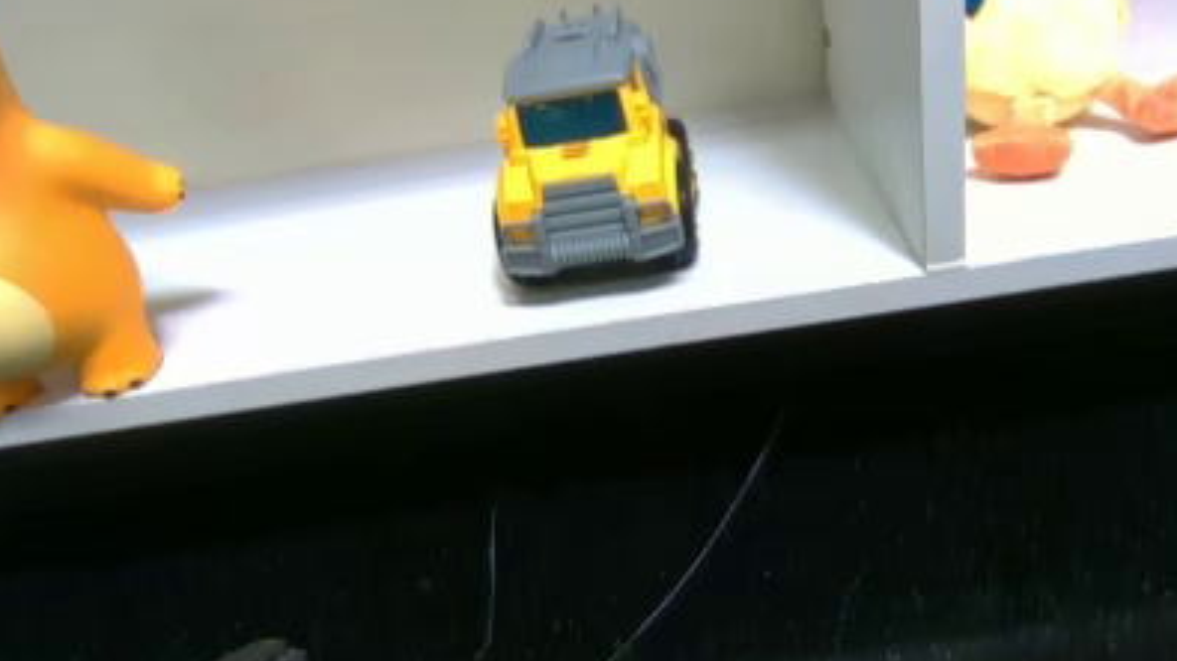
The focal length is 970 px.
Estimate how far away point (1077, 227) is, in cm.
30.8
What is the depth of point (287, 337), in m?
0.317
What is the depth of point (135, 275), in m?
0.305
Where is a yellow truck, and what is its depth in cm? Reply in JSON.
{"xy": [594, 209], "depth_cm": 29.1}
